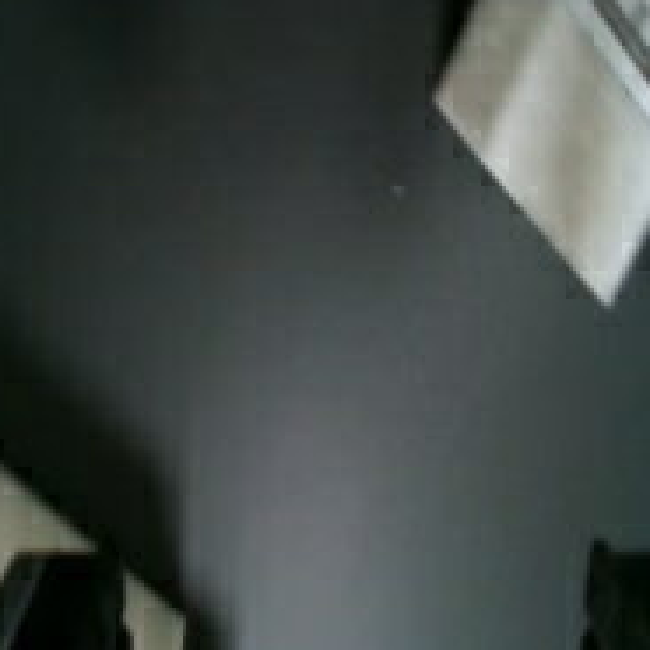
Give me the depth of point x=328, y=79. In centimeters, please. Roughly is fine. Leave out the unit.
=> 12
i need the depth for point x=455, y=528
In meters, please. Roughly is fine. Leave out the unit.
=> 0.15
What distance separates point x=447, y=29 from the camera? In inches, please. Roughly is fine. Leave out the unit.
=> 5
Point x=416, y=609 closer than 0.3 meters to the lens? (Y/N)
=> Y
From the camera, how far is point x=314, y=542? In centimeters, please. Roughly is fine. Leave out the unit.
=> 15
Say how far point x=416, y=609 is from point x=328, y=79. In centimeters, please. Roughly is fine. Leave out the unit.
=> 8
